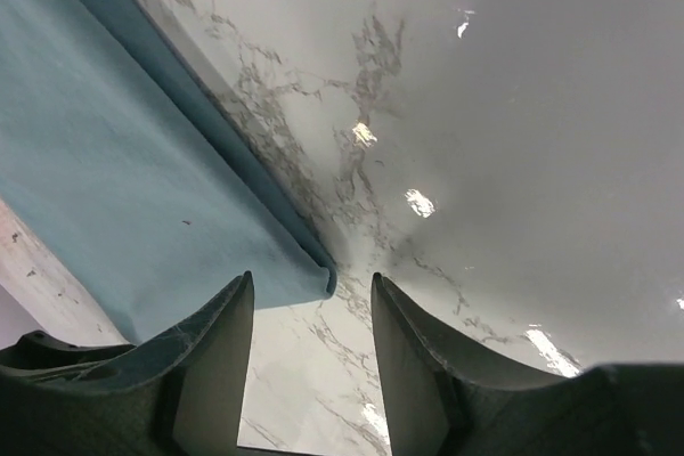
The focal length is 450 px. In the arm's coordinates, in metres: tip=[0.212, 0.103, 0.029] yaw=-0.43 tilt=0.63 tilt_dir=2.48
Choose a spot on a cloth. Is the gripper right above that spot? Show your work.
Cloth: at (103, 159)
Going straight down, the gripper lands at: (342, 250)
Error right in the picture ≈ -0.119 m
Error up in the picture ≈ 0.003 m
Picture right, in the arm's axes = (cos(yaw), sin(yaw)) = (cos(-0.43), sin(-0.43)) = (0.909, -0.417)
Picture up, in the arm's axes = (-sin(yaw), cos(yaw)) = (0.417, 0.909)
Move = error right * picture right + error up * picture up = -0.119 * (0.909, -0.417) + 0.003 * (0.417, 0.909) = (-0.107, 0.052) m
Goal = tip + move = (0.212, 0.103) + (-0.107, 0.052) = (0.105, 0.155) m
Length of the move = sqrt((-0.107)^2 + 0.052^2) = 0.119 m
Lined up (within 0.02 m)? 0.119 >= 0.02, so no
